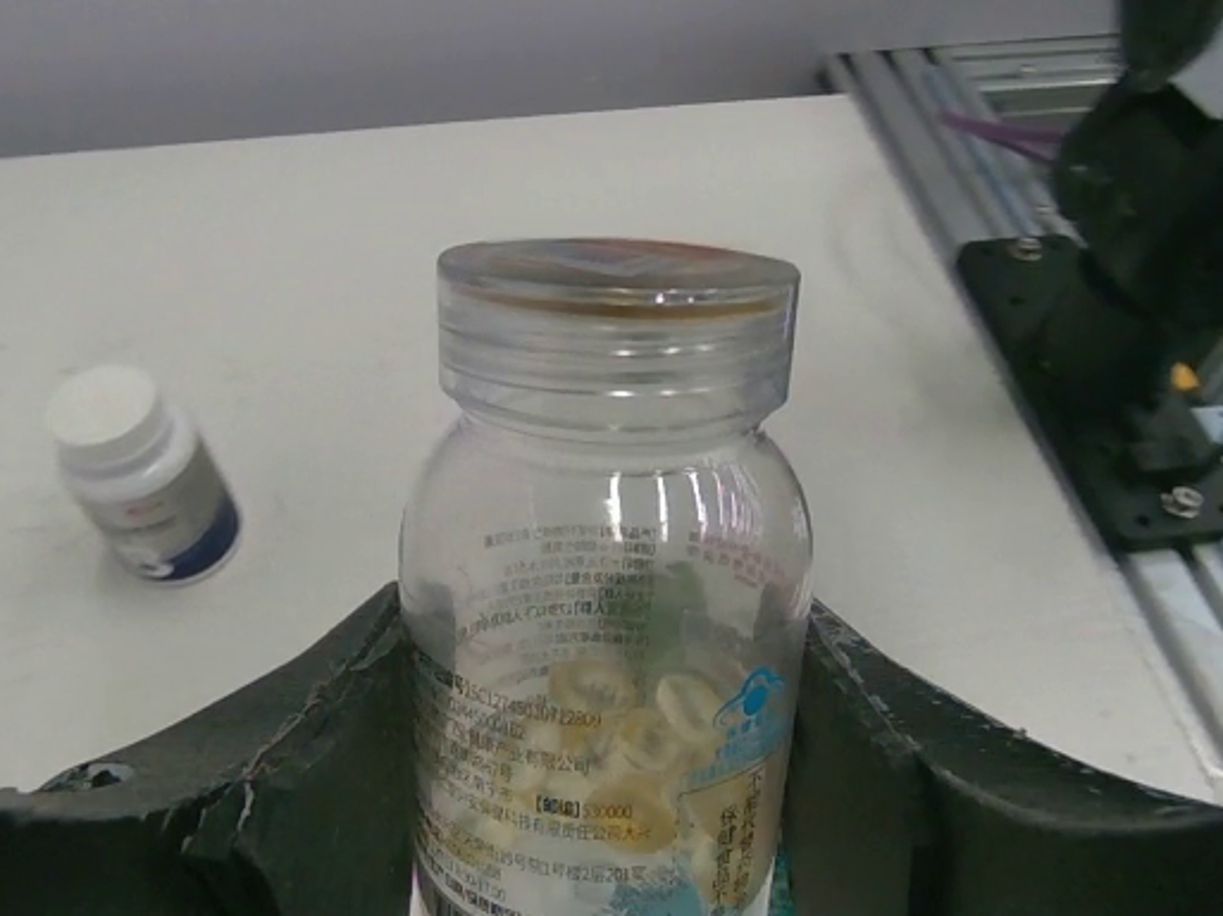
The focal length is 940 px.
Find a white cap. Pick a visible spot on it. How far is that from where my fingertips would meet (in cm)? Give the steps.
Where the fingertips would meet: pixel (604, 607), depth: about 14.9 cm
White cap: pixel (108, 413), depth: about 32.7 cm
Forward = object depth - fingertip depth = 32.7 - 14.9 = 17.8 cm
Right of the fingertips: about -17.5 cm
Down from the fingertips: about -4.6 cm
Straight-line distance = sqrt(forward^2 + right^2 + down^2) = sqrt(17.8^2 + (-17.5)^2 + (-4.6)^2) = 25.4 cm
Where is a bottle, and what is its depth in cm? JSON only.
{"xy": [134, 461], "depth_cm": 33.1}
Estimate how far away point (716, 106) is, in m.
0.595
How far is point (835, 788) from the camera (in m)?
0.103
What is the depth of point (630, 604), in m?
0.094
